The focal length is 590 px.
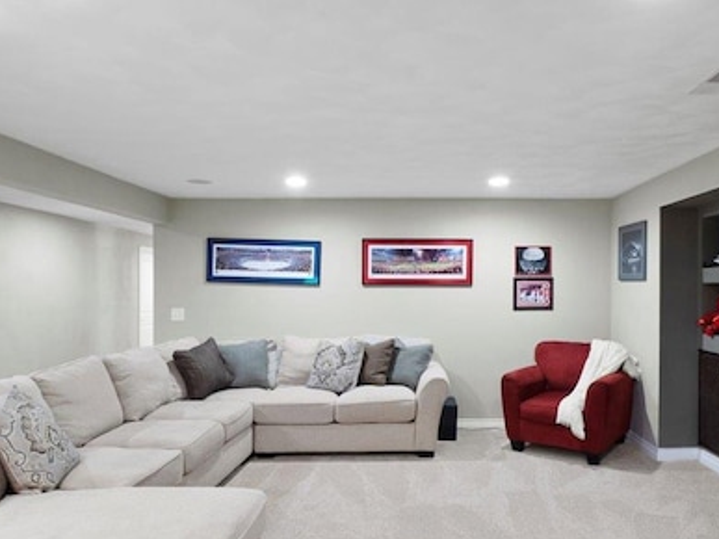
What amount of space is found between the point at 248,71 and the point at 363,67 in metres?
0.50

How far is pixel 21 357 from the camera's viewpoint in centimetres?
716

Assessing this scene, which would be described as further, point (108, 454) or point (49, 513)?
point (108, 454)

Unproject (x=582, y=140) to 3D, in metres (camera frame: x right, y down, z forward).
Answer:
(1.37, -0.79, 3.53)

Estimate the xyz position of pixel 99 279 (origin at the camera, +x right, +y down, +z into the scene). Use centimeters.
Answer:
(-353, 16, 865)

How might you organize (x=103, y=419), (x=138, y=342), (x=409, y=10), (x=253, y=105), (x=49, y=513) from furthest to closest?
1. (x=138, y=342)
2. (x=103, y=419)
3. (x=253, y=105)
4. (x=49, y=513)
5. (x=409, y=10)

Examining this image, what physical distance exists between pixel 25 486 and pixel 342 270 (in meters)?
3.74

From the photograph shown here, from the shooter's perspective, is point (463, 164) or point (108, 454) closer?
point (108, 454)

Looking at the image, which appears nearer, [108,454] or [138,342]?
[108,454]

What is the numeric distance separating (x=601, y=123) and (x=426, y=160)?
4.44ft

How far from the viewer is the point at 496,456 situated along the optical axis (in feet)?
15.4

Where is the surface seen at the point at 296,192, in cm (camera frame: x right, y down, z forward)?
(-57, -72, 575)

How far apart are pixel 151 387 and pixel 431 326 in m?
2.68

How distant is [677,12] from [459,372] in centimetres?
437

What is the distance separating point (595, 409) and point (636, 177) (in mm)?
1888

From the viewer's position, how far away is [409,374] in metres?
5.26

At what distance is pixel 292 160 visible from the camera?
4371 millimetres

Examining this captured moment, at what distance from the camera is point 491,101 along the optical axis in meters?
2.89

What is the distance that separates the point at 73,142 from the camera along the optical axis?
13.3 feet

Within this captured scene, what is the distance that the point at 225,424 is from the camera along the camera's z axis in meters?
4.21

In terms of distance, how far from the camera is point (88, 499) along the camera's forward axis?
2.51 metres

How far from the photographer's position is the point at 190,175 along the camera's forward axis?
5.03 meters

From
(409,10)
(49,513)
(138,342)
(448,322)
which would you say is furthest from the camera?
(138,342)
